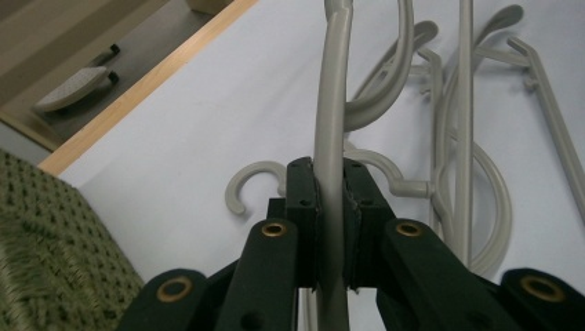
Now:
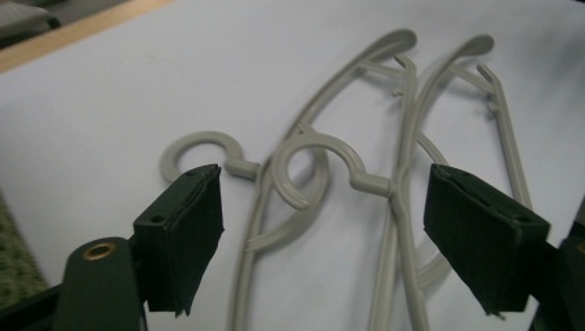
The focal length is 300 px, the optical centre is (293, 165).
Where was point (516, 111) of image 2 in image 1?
[559, 78]
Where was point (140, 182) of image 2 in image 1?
[212, 217]
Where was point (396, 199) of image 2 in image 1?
[436, 198]
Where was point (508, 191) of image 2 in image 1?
[557, 168]
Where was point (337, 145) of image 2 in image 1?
[372, 158]
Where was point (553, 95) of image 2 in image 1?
out of view
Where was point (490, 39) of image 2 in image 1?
[518, 8]
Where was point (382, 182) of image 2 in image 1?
[421, 186]
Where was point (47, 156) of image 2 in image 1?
[140, 207]
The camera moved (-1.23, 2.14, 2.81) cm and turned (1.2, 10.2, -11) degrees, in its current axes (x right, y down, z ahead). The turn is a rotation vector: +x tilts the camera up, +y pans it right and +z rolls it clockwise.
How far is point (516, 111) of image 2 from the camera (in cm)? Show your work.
In image 1: (559, 78)
Lens distortion: small
With the camera's turn undone = (559, 78) rotated by (-1.2, -10.2, 11) degrees = (484, 136)
Disparity in x = 484 - 516 = -32 px
Pixels from centre = 484 - 293 = 191 px
Depth = (focal length * move right - pixels from centre * move ahead) / disparity = (300 * (-1.23) - 191 * 2.81) / (-32) = (-369 - 536.71) / (-32) = -905.71 / (-32) = 28.3 cm
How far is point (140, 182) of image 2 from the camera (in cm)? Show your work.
In image 1: (212, 217)
Lens distortion: small
With the camera's turn undone = (212, 217) rotated by (-1.2, -10.2, 11) degrees = (141, 204)
Disparity in y = 204 - 182 = 22 px
Pixels from centre = 204 - 165 = 39 px
Depth = (focal length * move down - pixels from centre * move ahead) / disparity = (300 * 2.14 - 39 * 2.81) / 22 = (642 - 109.59) / 22 = 532.41 / 22 = 24.2 cm
